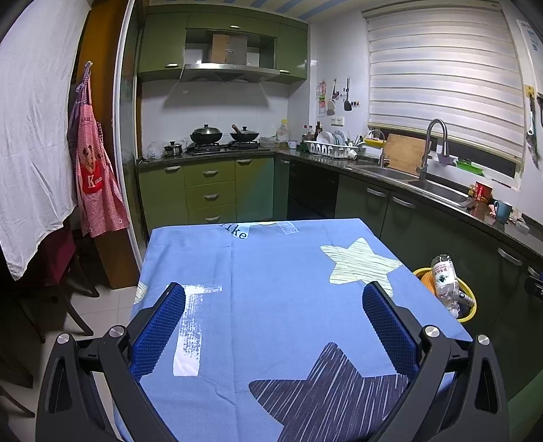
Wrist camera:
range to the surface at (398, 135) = 4.7 feet
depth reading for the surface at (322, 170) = 5.0 feet
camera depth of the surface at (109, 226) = 3.4 feet
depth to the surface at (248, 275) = 1.5 feet
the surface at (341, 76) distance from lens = 5.7 feet
